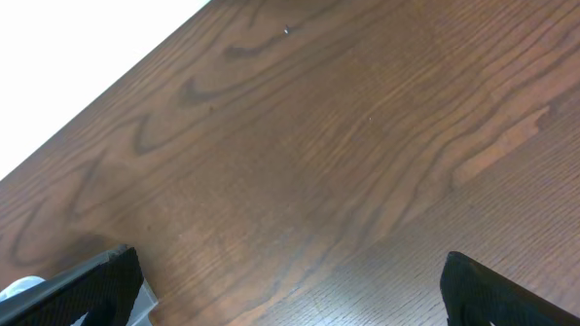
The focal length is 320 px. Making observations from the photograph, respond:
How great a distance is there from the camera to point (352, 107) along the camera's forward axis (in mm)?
358

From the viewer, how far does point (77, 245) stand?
1.370ft

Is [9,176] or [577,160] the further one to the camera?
[9,176]

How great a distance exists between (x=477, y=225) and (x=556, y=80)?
0.551 feet

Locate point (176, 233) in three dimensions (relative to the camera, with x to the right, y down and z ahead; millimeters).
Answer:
(-142, 87, 392)

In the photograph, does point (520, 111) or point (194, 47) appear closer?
point (520, 111)

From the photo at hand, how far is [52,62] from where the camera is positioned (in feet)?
1.260

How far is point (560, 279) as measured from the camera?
31.6 centimetres

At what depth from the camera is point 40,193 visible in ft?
1.415

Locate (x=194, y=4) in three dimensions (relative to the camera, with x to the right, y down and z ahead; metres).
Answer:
(-0.121, -0.200, 0.392)

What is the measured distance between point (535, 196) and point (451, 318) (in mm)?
310

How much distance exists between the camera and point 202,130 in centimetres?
39.0

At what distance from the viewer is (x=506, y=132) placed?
0.328m

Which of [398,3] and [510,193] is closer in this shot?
[510,193]

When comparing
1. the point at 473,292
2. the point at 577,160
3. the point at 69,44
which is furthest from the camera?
the point at 69,44

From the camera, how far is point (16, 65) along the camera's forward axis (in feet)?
1.227

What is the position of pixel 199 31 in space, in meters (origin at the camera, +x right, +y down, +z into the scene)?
(-0.115, -0.167, 0.395)

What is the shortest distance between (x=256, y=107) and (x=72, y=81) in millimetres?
252

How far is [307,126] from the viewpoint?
366 millimetres

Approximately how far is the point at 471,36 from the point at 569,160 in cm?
15.9

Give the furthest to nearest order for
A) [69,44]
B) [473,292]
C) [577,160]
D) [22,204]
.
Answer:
[22,204] → [69,44] → [577,160] → [473,292]

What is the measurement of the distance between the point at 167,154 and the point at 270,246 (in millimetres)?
173

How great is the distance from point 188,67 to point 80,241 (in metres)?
0.274
